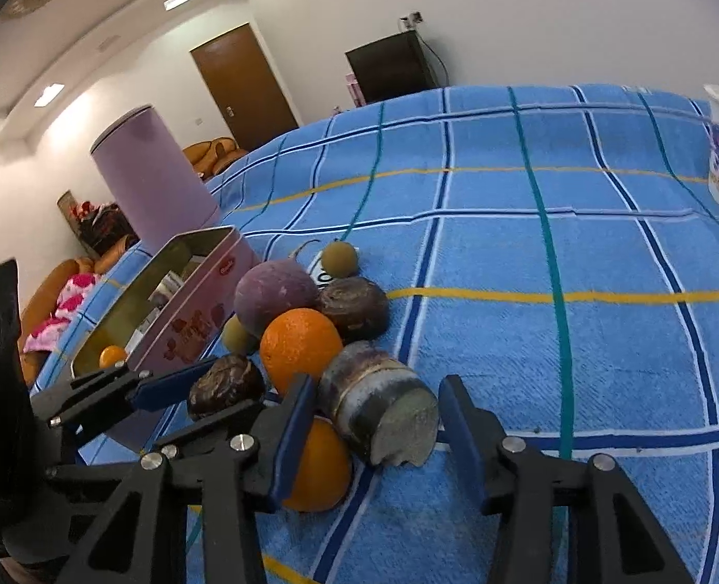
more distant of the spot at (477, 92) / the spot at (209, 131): the spot at (209, 131)
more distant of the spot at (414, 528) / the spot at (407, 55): the spot at (407, 55)
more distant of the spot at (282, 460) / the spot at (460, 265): the spot at (460, 265)
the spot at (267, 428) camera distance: 87 millimetres
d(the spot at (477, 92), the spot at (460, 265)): 239 millimetres
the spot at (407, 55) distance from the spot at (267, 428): 1903 millimetres
